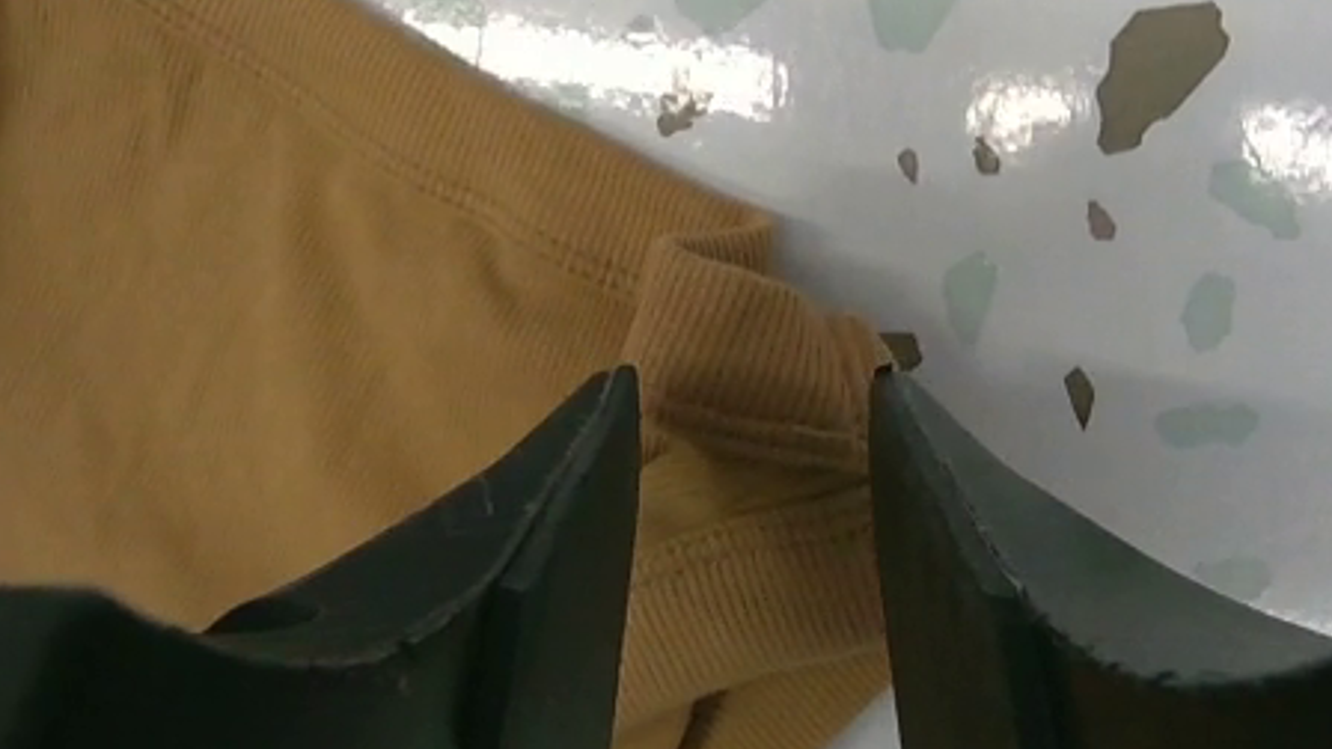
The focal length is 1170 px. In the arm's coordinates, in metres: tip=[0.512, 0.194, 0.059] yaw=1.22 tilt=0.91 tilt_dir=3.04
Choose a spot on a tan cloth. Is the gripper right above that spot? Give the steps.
Tan cloth: at (191, 271)
Spot straight below the gripper: (782, 386)
Offset right in the image ≈ -0.123 m
Offset up in the image ≈ 0.015 m
Image right, in the arm's axes = (cos(yaw), sin(yaw)) = (cos(1.22), sin(1.22)) = (0.344, 0.939)
Image up, in the arm's axes = (-sin(yaw), cos(yaw)) = (-0.939, 0.344)
Move = offset right × image right + offset up × image up = -0.123 × (0.344, 0.939) + 0.015 × (-0.939, 0.344) = (-0.056, -0.110) m
Goal = tip + move = (0.512, 0.194) + (-0.056, -0.110) = (0.456, 0.084) m
Length of the move = √((-0.056)² + (-0.110)²) = 0.123 m
Lined up (within 0.02 m)? 0.123 ≥ 0.02, so no
